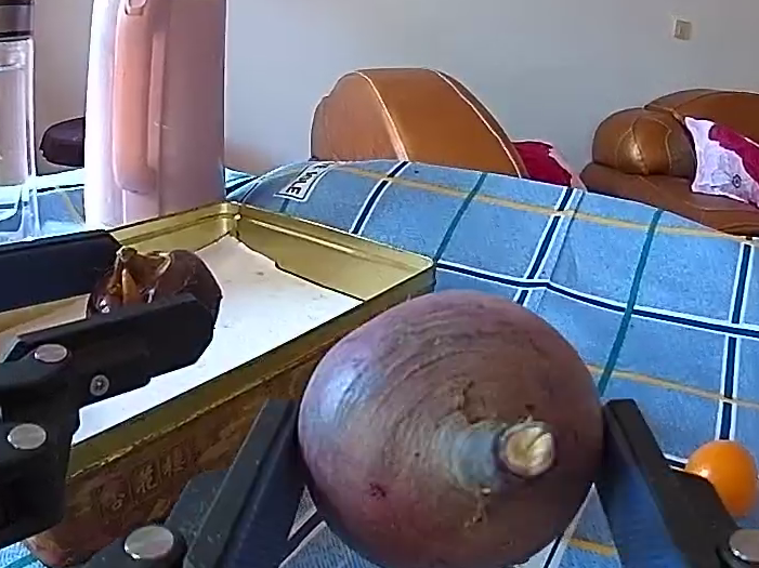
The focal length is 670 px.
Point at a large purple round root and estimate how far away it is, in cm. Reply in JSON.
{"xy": [453, 417], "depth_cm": 9.1}
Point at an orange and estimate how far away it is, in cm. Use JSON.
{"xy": [723, 461], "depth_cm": 25.9}
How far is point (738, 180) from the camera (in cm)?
232.1
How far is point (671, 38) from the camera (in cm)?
280.8
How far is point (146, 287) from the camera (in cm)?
16.0
